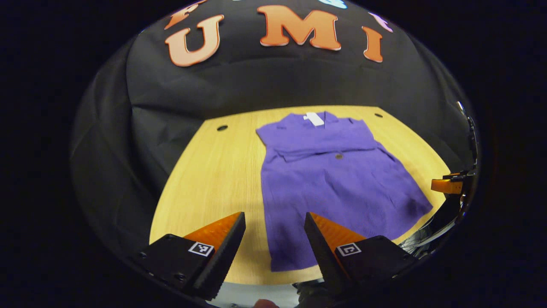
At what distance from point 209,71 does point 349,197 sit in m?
0.776

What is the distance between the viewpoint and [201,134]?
2.000ft

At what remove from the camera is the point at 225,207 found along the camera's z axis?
0.285 meters

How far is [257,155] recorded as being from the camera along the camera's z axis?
1.424 feet

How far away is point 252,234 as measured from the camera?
230mm

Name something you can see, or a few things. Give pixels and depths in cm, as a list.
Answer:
- wooden table [213, 171]: 38.9 cm
- purple garment [333, 179]: 31.4 cm

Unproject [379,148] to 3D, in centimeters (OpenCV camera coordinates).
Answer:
(37.6, -3.7, 37.7)

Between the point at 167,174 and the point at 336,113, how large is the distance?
114.6 centimetres

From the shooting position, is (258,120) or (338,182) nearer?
(338,182)

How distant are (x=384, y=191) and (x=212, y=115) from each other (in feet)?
2.779

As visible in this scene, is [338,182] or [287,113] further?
[287,113]

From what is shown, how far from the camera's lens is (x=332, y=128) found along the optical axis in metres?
0.501

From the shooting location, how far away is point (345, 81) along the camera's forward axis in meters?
0.542

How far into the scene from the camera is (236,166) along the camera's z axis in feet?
1.308

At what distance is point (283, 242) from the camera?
21.1 centimetres

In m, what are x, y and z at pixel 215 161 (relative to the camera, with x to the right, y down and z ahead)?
(-0.195, 0.014, 0.429)

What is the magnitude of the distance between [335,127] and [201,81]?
67.5 centimetres

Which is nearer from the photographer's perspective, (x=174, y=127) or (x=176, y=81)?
(x=176, y=81)
